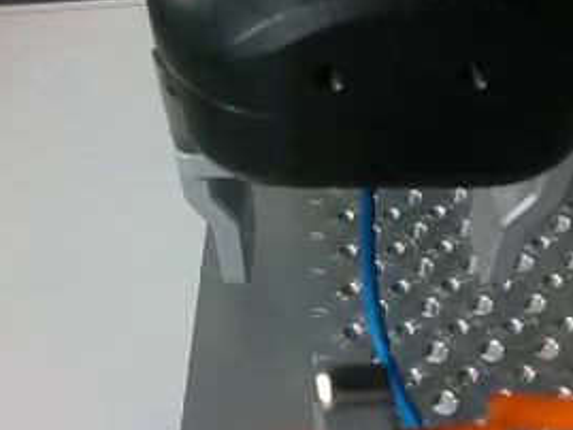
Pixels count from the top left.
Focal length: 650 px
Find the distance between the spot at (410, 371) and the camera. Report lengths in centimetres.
About 23.0 cm

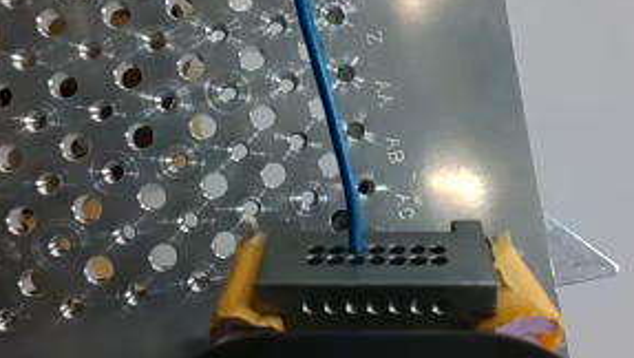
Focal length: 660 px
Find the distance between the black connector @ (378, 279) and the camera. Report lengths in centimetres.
About 11.2 cm

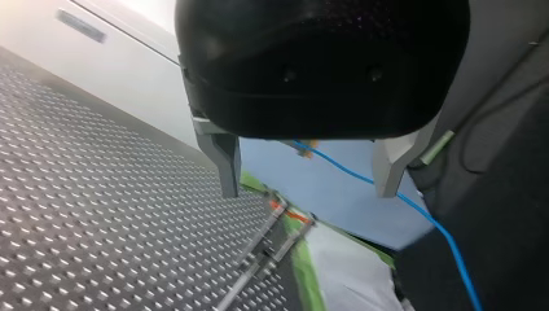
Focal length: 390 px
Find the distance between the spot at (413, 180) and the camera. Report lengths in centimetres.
About 125.6 cm

